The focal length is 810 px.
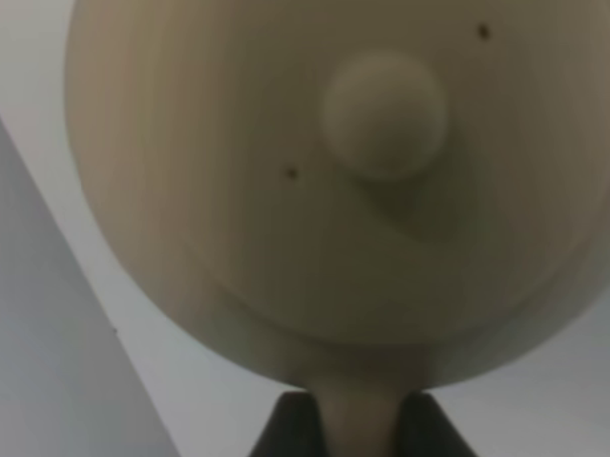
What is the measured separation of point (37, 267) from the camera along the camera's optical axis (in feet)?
0.930

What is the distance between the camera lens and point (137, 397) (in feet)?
0.970

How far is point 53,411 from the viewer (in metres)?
0.295

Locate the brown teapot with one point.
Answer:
(376, 253)

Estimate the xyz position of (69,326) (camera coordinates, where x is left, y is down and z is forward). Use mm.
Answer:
(82, 34, 289)

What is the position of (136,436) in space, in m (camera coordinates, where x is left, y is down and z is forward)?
(0.061, 0.076, 0.301)

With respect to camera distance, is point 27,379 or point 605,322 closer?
point 605,322

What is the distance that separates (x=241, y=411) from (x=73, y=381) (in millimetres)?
63

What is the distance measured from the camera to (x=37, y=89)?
10.00 inches

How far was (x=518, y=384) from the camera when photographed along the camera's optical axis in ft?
0.797

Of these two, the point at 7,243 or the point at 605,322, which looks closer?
the point at 605,322

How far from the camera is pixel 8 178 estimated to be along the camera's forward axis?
0.897ft

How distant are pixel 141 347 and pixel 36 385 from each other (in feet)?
0.132

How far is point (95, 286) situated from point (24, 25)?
89 millimetres

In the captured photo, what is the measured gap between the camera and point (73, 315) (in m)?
0.288

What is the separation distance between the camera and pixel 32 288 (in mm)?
285

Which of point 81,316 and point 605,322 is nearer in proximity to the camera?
point 605,322
